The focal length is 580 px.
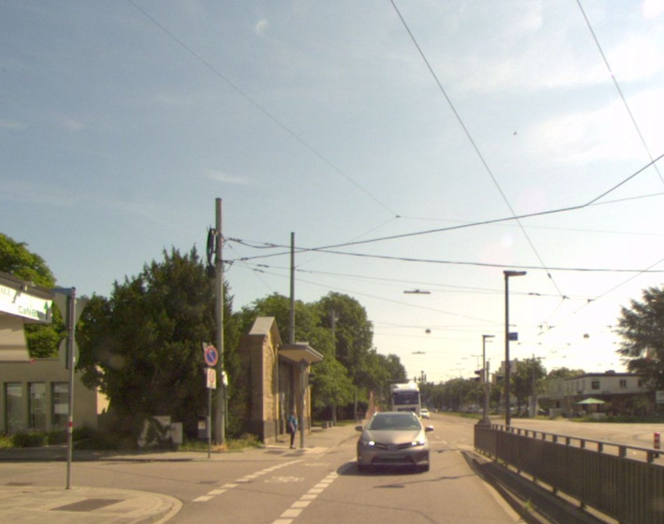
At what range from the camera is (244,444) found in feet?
68.6

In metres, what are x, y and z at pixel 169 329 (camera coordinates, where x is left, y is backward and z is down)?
(5.22, -19.83, 2.31)

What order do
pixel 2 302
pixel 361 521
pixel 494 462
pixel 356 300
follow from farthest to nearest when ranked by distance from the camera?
pixel 356 300, pixel 494 462, pixel 2 302, pixel 361 521

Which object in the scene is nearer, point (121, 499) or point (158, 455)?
point (121, 499)

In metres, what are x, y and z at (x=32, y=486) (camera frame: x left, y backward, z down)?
(6.29, -12.23, 4.72)

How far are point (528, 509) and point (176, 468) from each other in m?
10.8

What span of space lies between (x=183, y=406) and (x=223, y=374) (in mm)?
1770

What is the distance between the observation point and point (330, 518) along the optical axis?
8.14 m

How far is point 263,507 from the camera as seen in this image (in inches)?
366

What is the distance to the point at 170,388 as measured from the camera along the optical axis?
64.8 ft

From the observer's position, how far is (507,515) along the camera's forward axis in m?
7.82

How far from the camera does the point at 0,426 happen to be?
24.9 meters

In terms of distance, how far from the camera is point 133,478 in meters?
13.3

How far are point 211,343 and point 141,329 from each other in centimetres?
330

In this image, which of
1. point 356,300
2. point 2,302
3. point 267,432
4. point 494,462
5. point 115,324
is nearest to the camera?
point 2,302

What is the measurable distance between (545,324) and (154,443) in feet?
58.4

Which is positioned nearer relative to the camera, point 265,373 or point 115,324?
point 115,324

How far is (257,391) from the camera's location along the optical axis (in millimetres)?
22599

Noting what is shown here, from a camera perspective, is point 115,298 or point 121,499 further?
point 115,298

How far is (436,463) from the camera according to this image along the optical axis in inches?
621

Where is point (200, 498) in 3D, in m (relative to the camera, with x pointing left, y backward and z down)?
(2.46, -10.40, 4.35)

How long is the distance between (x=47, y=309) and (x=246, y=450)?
1108cm

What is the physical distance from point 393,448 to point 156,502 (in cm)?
510
